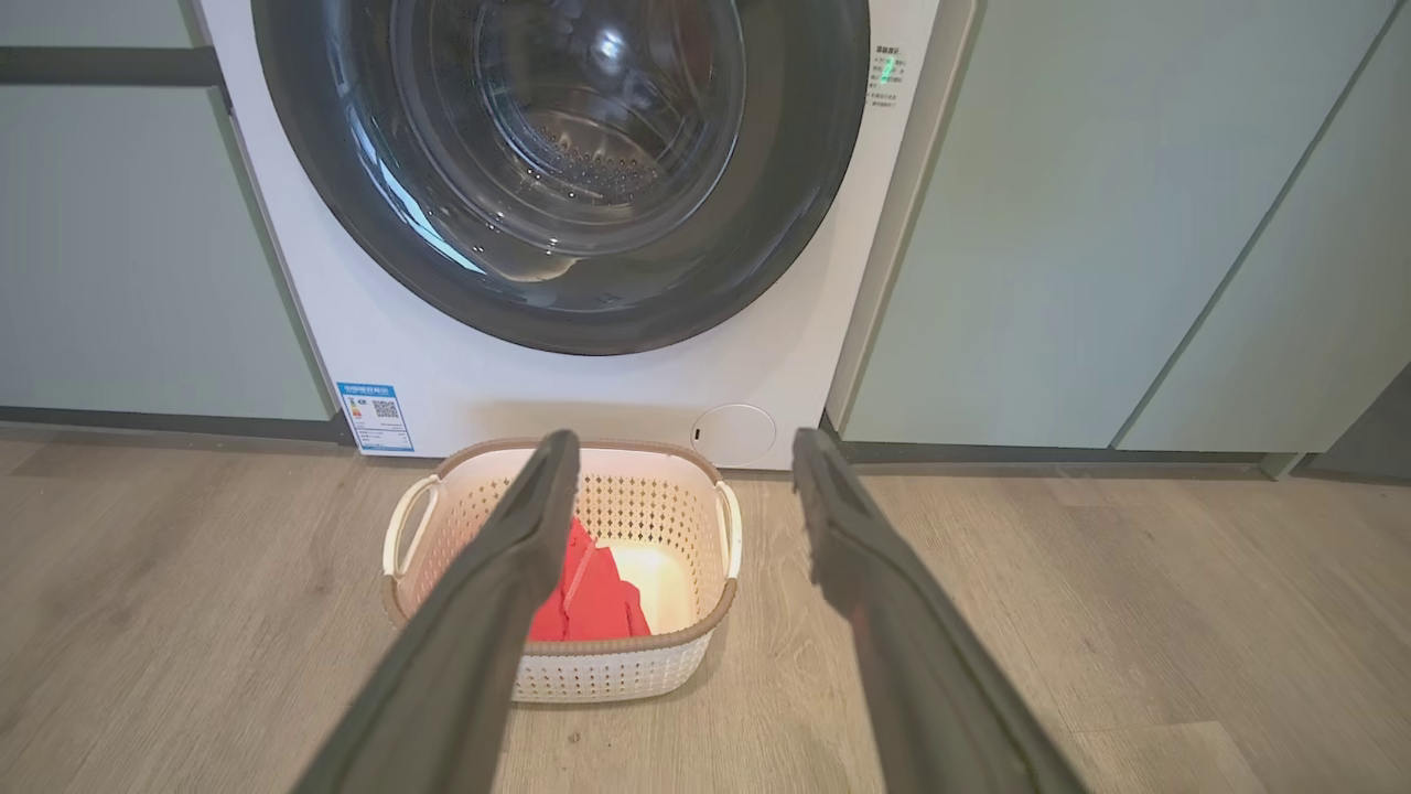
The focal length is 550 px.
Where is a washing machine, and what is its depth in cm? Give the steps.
Pixel: (570, 178)
Endpoints: (273, 234), (873, 234)
Apparent size = 873 − 273 = 600 px
Actual size ≈ 59.4 cm
Depth = focal length × actual size ÷ apparent size = 550 × 59.4 ÷ 600 = 54.5 cm
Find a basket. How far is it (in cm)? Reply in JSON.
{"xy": [654, 508], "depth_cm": 63.1}
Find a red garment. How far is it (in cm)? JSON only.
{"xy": [590, 610], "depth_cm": 48.3}
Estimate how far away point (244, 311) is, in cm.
57.6
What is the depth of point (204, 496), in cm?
67.8
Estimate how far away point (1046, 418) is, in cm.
73.4
